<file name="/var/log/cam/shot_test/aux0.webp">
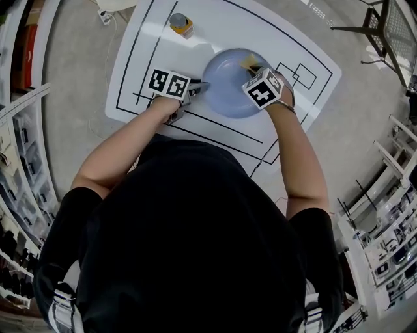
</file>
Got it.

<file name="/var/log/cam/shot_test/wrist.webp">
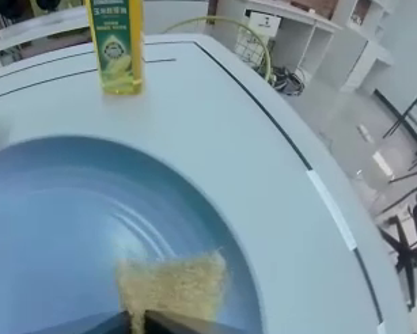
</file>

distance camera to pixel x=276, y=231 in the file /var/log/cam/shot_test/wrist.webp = 16 cm
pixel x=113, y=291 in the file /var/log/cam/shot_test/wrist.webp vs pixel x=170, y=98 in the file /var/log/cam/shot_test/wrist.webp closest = pixel x=113, y=291 in the file /var/log/cam/shot_test/wrist.webp
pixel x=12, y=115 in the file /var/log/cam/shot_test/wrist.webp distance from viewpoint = 18 cm
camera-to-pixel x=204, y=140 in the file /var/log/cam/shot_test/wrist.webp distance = 20 cm
